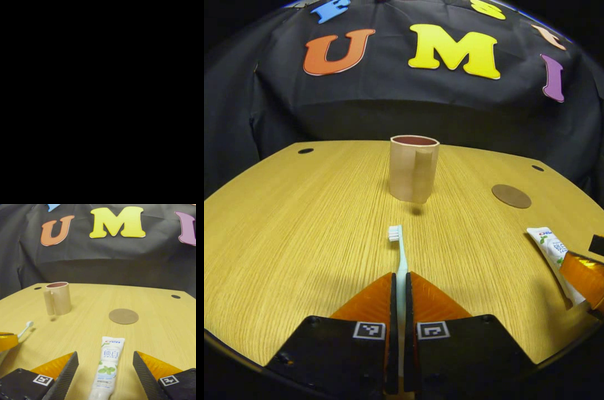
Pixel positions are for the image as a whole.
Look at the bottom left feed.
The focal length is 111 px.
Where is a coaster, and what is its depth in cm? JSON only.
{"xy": [123, 316], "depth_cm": 33.2}
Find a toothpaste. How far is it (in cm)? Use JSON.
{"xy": [107, 368], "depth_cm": 14.5}
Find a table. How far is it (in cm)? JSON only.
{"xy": [179, 334], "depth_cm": 23.9}
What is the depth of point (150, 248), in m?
0.507
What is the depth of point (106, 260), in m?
0.612
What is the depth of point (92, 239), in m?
0.574
